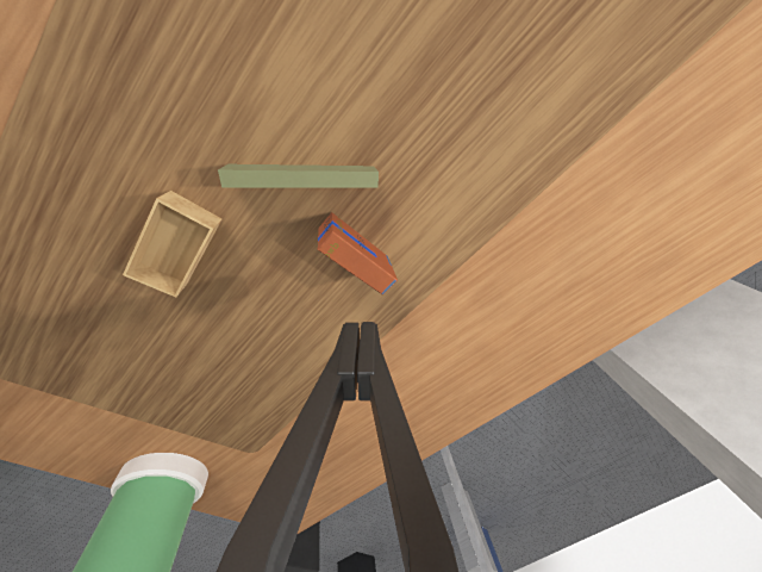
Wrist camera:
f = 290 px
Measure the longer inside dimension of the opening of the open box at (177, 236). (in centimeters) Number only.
6.0
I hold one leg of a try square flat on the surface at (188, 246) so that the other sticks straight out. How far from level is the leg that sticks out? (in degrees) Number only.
90
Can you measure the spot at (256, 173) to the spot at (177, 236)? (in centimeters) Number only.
8.3
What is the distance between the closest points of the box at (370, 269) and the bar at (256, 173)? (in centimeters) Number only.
2.2
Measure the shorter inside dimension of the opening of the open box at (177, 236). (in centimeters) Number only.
3.1
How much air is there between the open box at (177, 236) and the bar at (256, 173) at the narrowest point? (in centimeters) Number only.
2.9
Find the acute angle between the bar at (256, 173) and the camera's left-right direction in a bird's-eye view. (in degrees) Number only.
2
